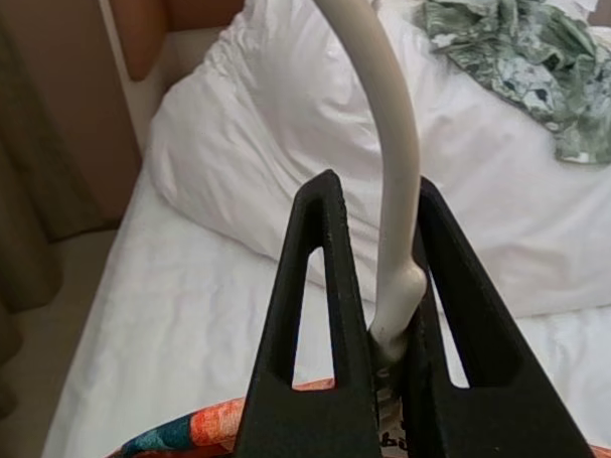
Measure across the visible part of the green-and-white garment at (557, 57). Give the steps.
Real span ≈ 16.5 cm
Edge pixels: (505, 101), (590, 30)
Apparent span = √((590 − 505)² + (101 − 30)²) = 111 px
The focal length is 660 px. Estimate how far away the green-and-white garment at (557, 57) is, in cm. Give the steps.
Distance from the camera = focal length × real span / apparent span = 660 × 16.5 / 111 = 98.1 cm
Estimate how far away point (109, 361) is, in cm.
103.1
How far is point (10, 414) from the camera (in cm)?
182.4
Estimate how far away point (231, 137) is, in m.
1.16
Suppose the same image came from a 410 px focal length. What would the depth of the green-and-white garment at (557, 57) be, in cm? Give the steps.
Distance from the camera = focal length × real span / apparent span = 410 × 16.5 / 111 = 60.9 cm
